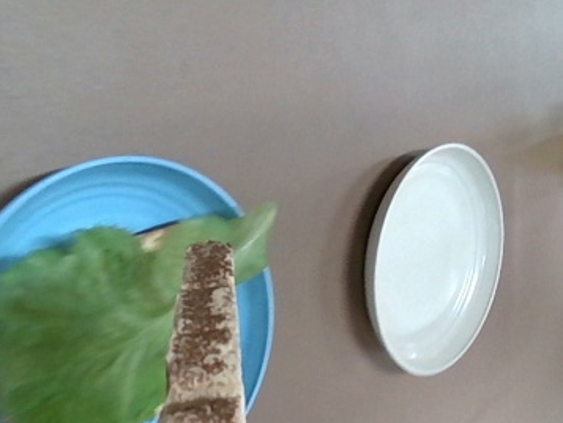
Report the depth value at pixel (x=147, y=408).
31.7 cm.
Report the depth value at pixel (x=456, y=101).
57.8 cm.
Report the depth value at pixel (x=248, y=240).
37.4 cm.
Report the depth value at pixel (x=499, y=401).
69.9 cm.
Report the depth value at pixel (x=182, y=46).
36.7 cm.
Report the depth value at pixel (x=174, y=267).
33.2 cm.
